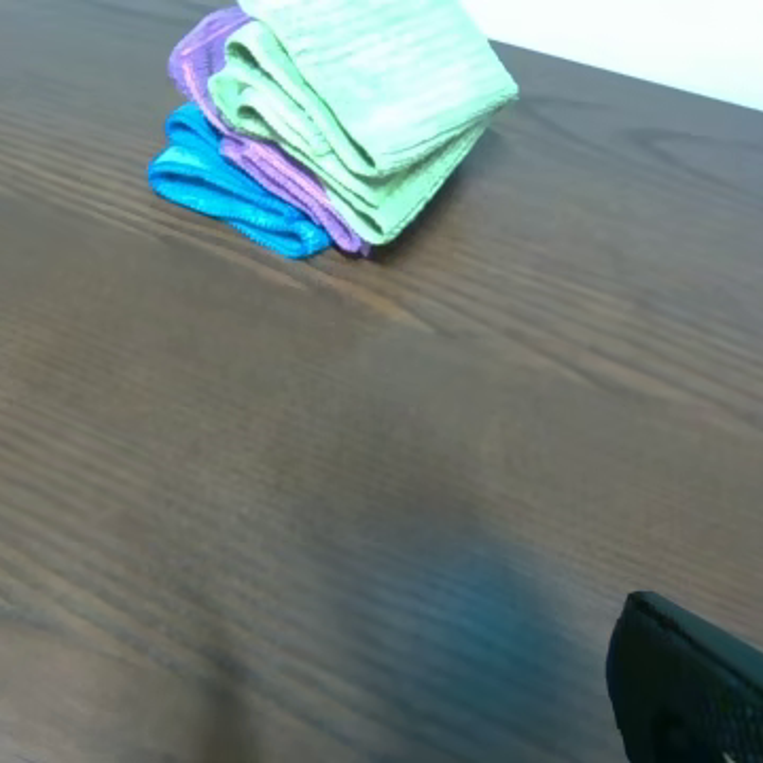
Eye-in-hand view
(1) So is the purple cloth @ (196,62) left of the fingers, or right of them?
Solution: Left.
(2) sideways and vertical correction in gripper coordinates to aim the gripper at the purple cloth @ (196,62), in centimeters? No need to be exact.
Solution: Left: 4cm, up: 7cm.
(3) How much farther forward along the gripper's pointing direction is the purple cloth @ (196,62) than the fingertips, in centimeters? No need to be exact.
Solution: 28cm.
